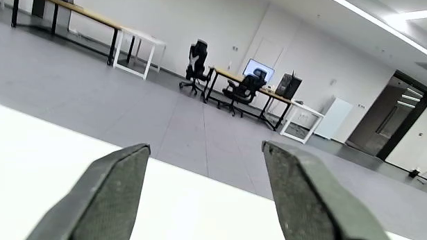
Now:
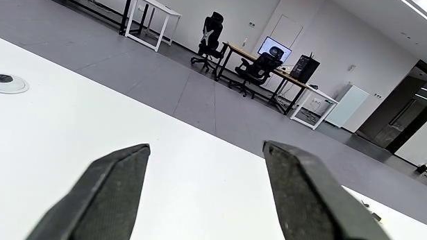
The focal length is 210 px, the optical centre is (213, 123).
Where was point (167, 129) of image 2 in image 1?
hidden
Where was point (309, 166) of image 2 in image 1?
on the gripper
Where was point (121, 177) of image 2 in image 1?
on the gripper
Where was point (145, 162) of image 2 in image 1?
on the gripper
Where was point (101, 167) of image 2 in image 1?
on the gripper
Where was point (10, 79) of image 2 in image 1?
out of view
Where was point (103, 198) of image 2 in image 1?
on the gripper
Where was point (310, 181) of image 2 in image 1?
on the gripper
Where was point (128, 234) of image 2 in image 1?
on the gripper
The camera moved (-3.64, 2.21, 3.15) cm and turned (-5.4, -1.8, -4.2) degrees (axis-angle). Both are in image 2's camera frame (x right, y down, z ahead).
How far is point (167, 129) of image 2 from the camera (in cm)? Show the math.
Same point in image 1: hidden, so can't triangulate
Estimated depth ≈ 35.7 cm
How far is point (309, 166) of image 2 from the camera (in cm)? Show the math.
Same point in image 1: it moves with the camera, so can't triangulate
Estimated depth ≈ 6.6 cm
